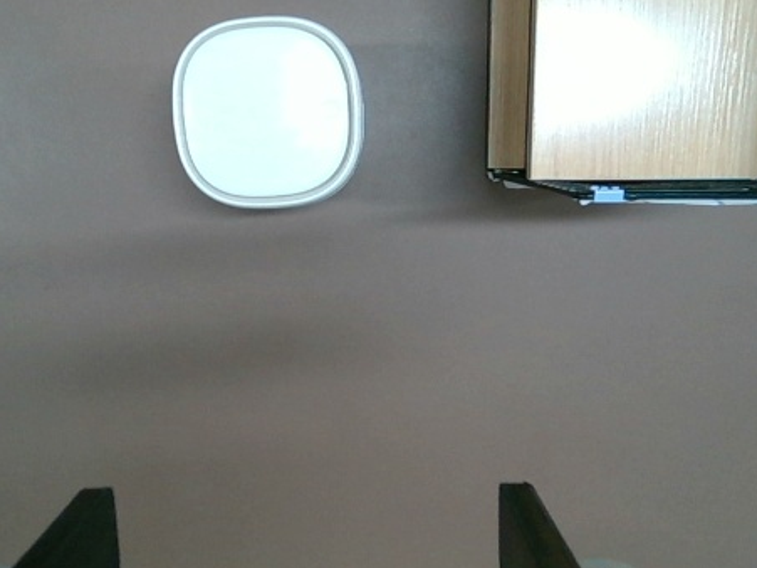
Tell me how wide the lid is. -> 12.9 centimetres.
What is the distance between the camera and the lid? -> 44.7 centimetres.
